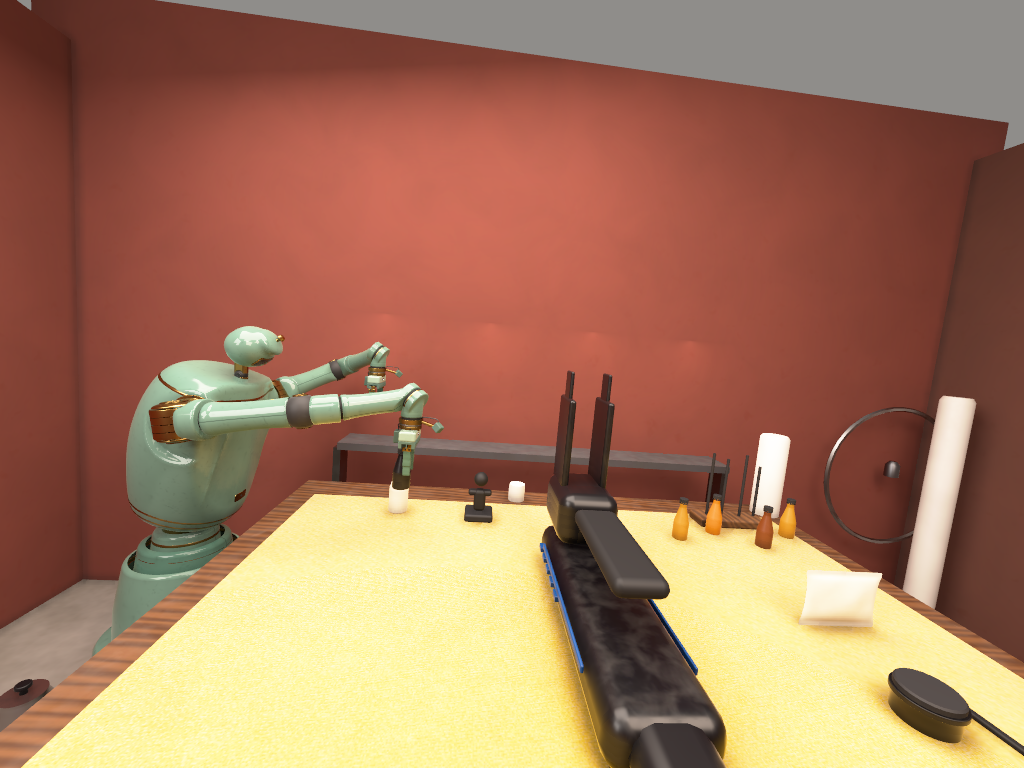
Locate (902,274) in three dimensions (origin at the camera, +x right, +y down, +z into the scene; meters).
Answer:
(1.999, -0.561, 2.118)

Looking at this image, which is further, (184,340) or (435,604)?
(184,340)

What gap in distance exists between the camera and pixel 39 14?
1.717 metres

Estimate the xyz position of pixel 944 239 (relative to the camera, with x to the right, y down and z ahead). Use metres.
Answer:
(2.210, -0.738, 2.114)

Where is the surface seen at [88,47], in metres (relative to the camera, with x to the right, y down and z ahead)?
(-1.784, -1.418, 1.743)

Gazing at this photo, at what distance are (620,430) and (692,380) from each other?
44.4 centimetres

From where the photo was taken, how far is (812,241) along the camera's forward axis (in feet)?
6.772

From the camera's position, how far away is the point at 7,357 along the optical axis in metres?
1.592

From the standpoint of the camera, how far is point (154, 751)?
544mm

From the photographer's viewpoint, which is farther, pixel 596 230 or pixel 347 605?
pixel 596 230

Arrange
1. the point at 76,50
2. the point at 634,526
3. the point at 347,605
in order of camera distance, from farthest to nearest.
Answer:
the point at 76,50 → the point at 634,526 → the point at 347,605

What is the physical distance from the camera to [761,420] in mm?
2147

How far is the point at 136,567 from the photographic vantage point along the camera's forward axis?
4.097 ft

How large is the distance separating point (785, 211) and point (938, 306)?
3.232 ft

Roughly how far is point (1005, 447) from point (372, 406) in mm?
2726

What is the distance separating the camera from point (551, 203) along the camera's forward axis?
76.82 inches

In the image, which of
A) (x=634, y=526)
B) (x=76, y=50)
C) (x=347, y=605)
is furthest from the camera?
(x=76, y=50)

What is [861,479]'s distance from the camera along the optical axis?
222.6cm

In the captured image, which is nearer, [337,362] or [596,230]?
[337,362]

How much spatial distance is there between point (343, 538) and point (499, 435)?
101.7 centimetres

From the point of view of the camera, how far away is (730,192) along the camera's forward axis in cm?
200.8

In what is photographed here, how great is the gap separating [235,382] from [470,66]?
1681 mm

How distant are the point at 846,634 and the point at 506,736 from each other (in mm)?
801
